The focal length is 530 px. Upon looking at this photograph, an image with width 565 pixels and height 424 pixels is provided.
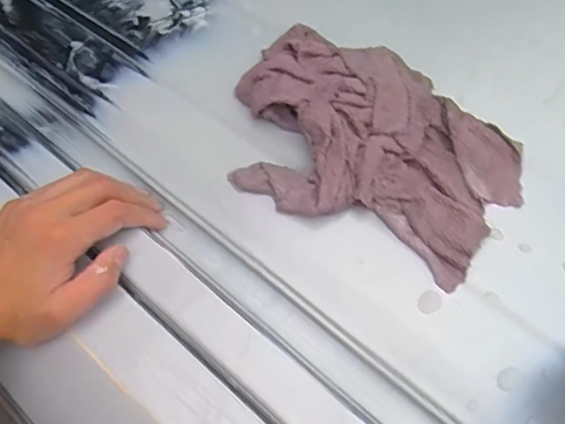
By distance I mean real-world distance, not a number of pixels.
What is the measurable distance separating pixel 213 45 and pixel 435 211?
0.825 feet

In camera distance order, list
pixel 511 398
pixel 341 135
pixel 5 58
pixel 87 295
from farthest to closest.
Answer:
pixel 5 58 > pixel 341 135 > pixel 87 295 > pixel 511 398

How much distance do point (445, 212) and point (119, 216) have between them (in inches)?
8.74

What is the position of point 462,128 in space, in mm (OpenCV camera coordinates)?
(133, -61, 390)

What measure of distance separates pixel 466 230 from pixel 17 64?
0.416 meters

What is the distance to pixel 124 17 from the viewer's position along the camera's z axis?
1.679 feet

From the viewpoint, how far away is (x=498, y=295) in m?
0.338

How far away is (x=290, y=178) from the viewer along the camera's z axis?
1.242ft

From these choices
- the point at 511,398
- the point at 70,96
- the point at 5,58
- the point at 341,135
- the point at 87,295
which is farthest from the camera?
the point at 5,58

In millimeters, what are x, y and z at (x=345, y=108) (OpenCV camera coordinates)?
(45, -74, 377)

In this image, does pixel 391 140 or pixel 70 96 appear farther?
pixel 70 96

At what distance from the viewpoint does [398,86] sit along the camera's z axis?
389mm

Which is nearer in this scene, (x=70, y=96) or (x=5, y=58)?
(x=70, y=96)

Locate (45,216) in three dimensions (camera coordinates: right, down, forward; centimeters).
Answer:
(-14.8, 0.3, 33.1)

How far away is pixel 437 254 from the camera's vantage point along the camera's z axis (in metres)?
0.348

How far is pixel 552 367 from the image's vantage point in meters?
0.310

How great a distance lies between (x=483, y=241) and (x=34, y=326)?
297 mm

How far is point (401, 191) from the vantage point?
1.221 feet

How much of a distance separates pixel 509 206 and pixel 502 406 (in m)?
0.138

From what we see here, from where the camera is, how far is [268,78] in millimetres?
410

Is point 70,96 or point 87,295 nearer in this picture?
point 87,295

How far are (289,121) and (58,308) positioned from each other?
0.215 m

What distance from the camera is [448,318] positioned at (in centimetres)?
33.0
